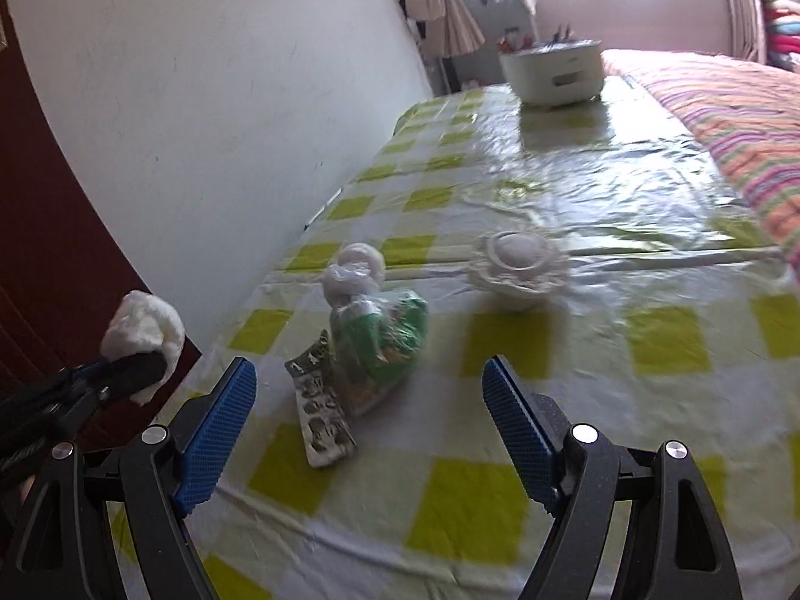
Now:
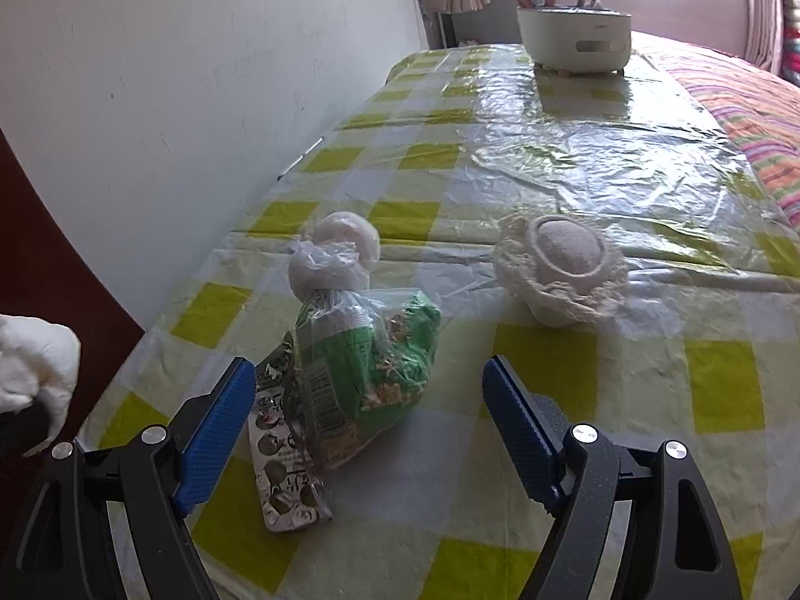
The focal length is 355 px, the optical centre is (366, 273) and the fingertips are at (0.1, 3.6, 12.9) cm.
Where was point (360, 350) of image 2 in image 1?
[371, 328]
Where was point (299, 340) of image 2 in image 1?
[331, 330]
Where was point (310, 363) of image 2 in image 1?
[339, 341]
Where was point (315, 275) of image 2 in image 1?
[340, 284]
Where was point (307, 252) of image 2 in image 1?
[334, 269]
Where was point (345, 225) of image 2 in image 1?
[359, 251]
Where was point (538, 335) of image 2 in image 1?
[506, 318]
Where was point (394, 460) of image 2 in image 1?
[400, 406]
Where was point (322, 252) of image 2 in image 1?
[344, 269]
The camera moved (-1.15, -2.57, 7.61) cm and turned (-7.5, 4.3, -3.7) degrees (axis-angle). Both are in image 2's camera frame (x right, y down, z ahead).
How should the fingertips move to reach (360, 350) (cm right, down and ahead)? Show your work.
Match in image 1: (371, 328)
Lens distortion: small
With the camera's turn undone = (371, 328) rotated by (7.5, -4.3, 3.7) degrees = (342, 281)
Disparity in y = 281 - 350 = -69 px
Pixels from centre = 281 - 273 = 8 px
Depth = (focal length × move down - pixels from centre × move ahead) / disparity = (355 × (-2.57) - 8 × 7.61) / (-69) = (-912.35 - 60.88) / (-69) = -973.23 / (-69) = 14.1 cm
Right of the camera = (x - centre x) × depth / focal length = (360 - 366) × 14.1 / 355 = -0.2 cm
Down from the camera = (y - centre y) × depth / focal length = (350 - 273) × 14.1 / 355 = 3.1 cm
From the fingertips = (right, down, depth) - fingertips = (-0.2, 3.1, 14.1) - (0.1, 3.6, 12.9) = (-0.3, -0.5, 1.2) cm
If I closed now, would that point be between the fingertips? maybe
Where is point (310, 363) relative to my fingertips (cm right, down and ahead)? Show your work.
Match in image 1: (339, 341)
Lens distortion: small
With the camera's turn undone = (339, 341) rotated by (7.5, -4.3, 3.7) degrees = (310, 291)
Disparity in y = 291 - 363 = -72 px
Pixels from centre = 291 - 273 = 18 px
Depth = (focal length × move down - pixels from centre × move ahead) / disparity = (355 × (-2.57) - 18 × 7.61) / (-72) = (-912.35 - 136.98) / (-72) = -1049.33 / (-72) = 14.6 cm
Right of the camera = (x - centre x) × depth / focal length = (310 - 366) × 14.6 / 355 = -2.3 cm
Down from the camera = (y - centre y) × depth / focal length = (363 - 273) × 14.6 / 355 = 3.7 cm
From the fingertips = (right, down, depth) - fingertips = (-2.3, 3.7, 14.6) - (0.1, 3.6, 12.9) = (-2.4, 0.1, 1.7) cm
If I closed now, would that point be between the fingertips? no
